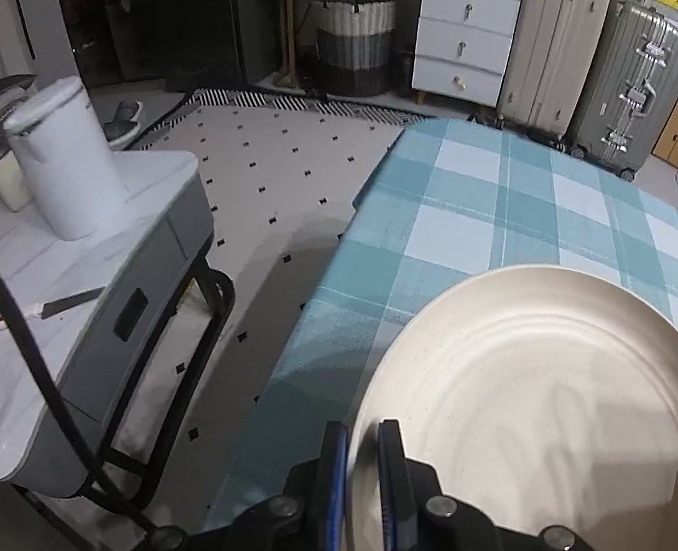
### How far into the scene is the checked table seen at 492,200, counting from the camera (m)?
0.391 metres

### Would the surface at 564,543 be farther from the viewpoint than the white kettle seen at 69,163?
no

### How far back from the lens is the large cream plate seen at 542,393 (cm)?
15.0 centimetres

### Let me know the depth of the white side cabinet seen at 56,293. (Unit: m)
0.436 metres

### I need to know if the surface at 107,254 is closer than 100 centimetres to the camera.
yes

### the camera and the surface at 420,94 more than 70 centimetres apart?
yes

